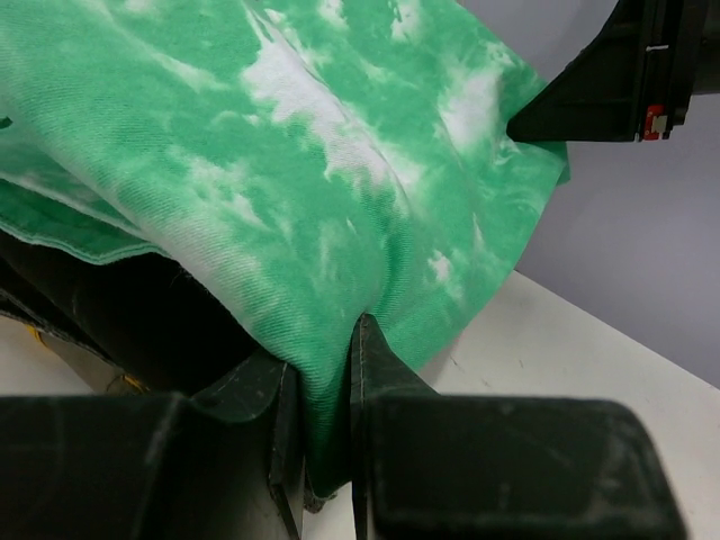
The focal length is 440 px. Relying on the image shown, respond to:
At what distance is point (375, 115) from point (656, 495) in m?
0.223

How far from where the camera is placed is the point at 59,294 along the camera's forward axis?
13.7 centimetres

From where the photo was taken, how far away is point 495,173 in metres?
0.263

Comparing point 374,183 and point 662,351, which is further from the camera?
point 662,351

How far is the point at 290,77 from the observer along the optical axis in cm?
15.3

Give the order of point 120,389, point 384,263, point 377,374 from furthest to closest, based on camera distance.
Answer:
1. point 120,389
2. point 384,263
3. point 377,374

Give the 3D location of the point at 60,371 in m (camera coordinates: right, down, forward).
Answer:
(-0.152, 0.051, 0.227)

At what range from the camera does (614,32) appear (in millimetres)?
253

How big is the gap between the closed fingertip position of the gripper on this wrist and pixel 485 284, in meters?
0.076

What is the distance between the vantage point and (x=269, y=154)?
0.127 m

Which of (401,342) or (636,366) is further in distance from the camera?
(636,366)

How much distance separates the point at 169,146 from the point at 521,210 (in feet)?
0.613

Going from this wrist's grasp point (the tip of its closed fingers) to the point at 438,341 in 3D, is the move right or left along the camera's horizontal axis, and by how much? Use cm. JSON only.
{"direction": "right", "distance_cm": 3.7}

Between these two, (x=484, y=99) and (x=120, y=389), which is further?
(x=484, y=99)

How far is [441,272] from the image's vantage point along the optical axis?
0.541ft

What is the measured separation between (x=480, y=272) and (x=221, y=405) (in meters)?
0.141

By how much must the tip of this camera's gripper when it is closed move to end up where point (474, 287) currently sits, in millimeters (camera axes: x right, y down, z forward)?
(56, -11, 32)

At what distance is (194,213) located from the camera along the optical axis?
0.096 meters

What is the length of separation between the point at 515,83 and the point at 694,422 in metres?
0.302

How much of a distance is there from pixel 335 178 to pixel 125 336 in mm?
80

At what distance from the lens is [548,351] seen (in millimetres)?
362

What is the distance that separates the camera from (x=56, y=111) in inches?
3.75

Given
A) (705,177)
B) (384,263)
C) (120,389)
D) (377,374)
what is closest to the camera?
(377,374)

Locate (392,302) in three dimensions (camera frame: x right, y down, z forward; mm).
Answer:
(13, 9, 140)

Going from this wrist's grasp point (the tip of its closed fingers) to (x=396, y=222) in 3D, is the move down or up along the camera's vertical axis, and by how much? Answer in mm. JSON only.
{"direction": "up", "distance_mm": 34}

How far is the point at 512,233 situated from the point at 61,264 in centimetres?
19.3

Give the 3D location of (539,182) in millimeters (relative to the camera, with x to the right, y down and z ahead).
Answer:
(112, -54, 262)
